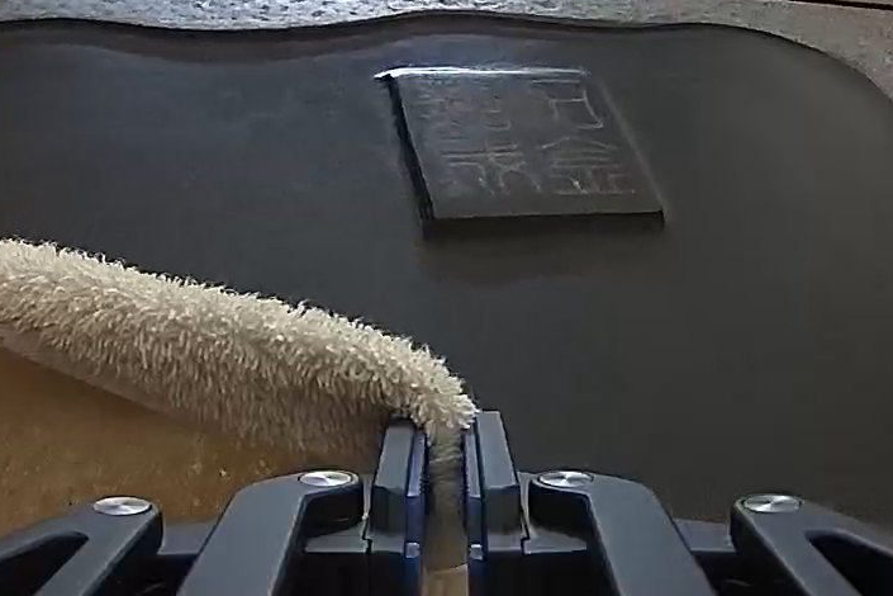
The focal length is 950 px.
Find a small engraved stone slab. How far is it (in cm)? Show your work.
Position in the image: (527, 159)
Edges: (404, 152), (632, 141)
Size in pixels = √((632 - 404)² + (152 - 141)²) = 228 px
Real size ≈ 9.2 cm
Depth = focal length × real size / size in pixels = 950 × 9.2 / 228 = 38.3 cm
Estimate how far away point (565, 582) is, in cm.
9.2
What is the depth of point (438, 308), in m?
0.298
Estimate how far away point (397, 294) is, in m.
0.299
